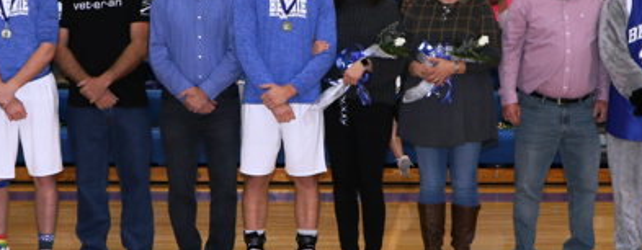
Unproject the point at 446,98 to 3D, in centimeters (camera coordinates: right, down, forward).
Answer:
(56, -12, 452)

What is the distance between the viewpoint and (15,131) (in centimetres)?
438

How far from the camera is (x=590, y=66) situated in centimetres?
465

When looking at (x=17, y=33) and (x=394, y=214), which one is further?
(x=394, y=214)

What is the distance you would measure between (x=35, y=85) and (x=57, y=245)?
49.5 inches

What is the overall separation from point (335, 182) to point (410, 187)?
9.61 feet

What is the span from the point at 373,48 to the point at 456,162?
2.23 feet

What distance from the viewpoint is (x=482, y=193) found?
285 inches

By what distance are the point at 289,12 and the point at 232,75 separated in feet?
1.24

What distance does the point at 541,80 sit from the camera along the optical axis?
463 cm

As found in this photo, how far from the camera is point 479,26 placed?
4549 mm

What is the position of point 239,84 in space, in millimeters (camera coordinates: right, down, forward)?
(-388, -194, 4724)

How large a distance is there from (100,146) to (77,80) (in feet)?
1.07

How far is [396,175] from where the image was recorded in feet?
24.7

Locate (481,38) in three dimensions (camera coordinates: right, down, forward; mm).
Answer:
(695, -379, 4447)

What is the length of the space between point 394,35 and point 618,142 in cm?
120

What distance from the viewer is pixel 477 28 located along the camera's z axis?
179 inches

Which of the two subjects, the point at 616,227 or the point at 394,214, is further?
the point at 394,214

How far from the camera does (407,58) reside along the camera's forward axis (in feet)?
14.9

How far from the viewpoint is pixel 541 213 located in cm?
655
